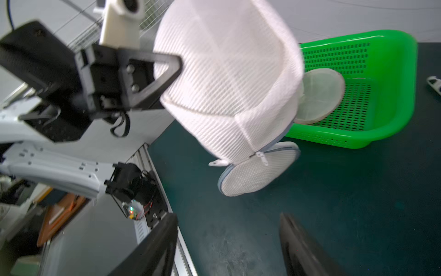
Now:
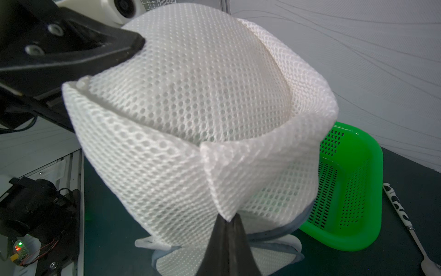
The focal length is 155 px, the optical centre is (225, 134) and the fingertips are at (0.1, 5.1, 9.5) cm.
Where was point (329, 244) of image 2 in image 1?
[368, 139]
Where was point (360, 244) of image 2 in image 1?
[396, 126]
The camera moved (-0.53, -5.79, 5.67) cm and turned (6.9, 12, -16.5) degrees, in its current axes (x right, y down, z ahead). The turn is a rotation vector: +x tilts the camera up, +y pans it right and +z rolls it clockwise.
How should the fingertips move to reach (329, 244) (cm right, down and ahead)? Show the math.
Same point in image 1: (368, 139)
Lens distortion: small, but non-square pixels can throw off triangulation
Depth by eye ~ 22.9 cm
Right of the camera ~ 15.2 cm
Down from the camera ~ 15.3 cm
Offset = (right, down, depth) - fingertips = (15.2, 15.3, 22.9) - (0.1, 5.1, 9.5) = (15.1, 10.2, 13.4) cm
Between the fingers? no
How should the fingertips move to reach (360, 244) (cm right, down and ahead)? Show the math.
Same point in image 1: (396, 126)
Lens distortion: small, but non-square pixels can throw off triangulation
Depth by eye ~ 21.9 cm
Right of the camera ~ 19.0 cm
Down from the camera ~ 14.6 cm
Offset = (right, down, depth) - fingertips = (19.0, 14.6, 21.9) - (0.1, 5.1, 9.5) = (18.9, 9.5, 12.4) cm
Between the fingers? no
